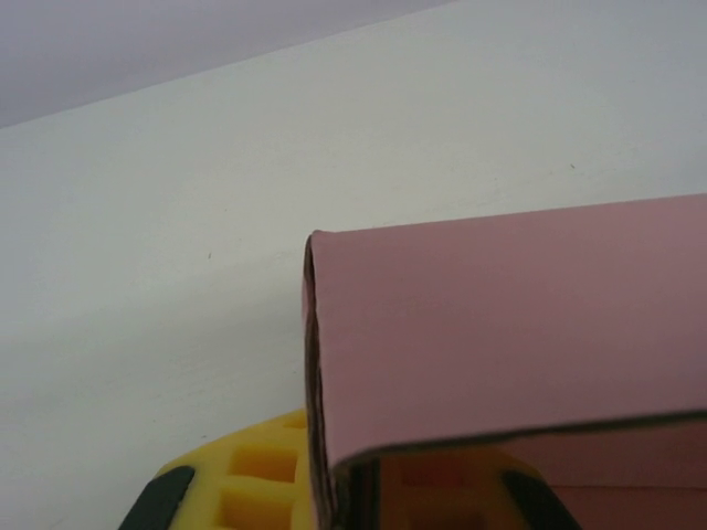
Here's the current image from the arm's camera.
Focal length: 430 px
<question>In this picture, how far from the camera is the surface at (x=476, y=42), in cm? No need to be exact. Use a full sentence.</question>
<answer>The camera is separated from the surface at (x=476, y=42) by 34 centimetres.</answer>
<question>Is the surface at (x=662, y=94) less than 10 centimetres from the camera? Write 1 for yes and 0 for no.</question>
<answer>0</answer>
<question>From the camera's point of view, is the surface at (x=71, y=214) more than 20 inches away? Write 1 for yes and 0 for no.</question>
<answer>0</answer>
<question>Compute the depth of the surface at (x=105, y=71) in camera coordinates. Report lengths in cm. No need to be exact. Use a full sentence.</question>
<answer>Seen from the camera, the surface at (x=105, y=71) lies at a depth of 41 centimetres.</answer>
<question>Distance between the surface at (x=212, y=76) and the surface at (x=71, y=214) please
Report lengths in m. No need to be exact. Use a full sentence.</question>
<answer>Going straight from the surface at (x=212, y=76) to the surface at (x=71, y=214) covers 0.19 metres.</answer>
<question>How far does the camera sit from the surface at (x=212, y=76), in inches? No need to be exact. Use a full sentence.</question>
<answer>In camera coordinates, the surface at (x=212, y=76) has a depth of 15 inches.</answer>
